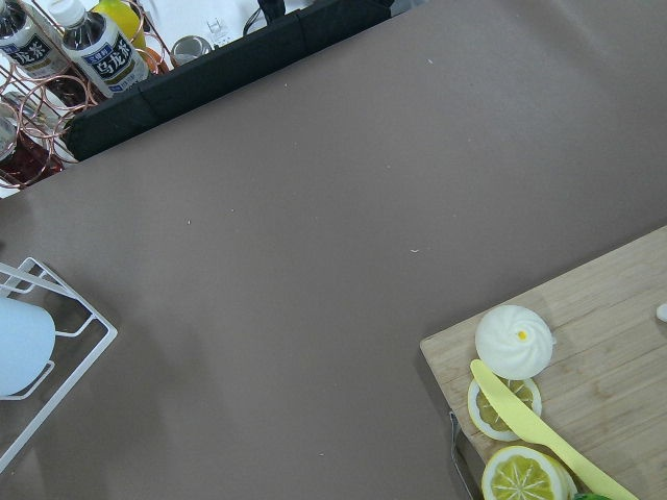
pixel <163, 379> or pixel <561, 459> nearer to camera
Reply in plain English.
Between pixel <163, 379> and pixel <561, 459>, the one that comes first in depth is pixel <561, 459>.
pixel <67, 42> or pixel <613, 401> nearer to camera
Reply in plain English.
Between pixel <67, 42> and pixel <613, 401>, the one that comes first in depth is pixel <613, 401>.
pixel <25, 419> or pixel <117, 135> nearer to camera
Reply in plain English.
Between pixel <25, 419> and pixel <117, 135>, the one that comes first in depth is pixel <25, 419>.
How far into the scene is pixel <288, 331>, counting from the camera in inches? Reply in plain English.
Pixel <288, 331> has a depth from the camera of 17.8 inches.
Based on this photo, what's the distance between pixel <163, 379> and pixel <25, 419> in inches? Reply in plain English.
The real-world distance between pixel <163, 379> and pixel <25, 419> is approximately 5.5 inches.
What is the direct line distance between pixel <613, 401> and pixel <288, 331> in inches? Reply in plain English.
Going straight from pixel <613, 401> to pixel <288, 331> covers 10.9 inches.
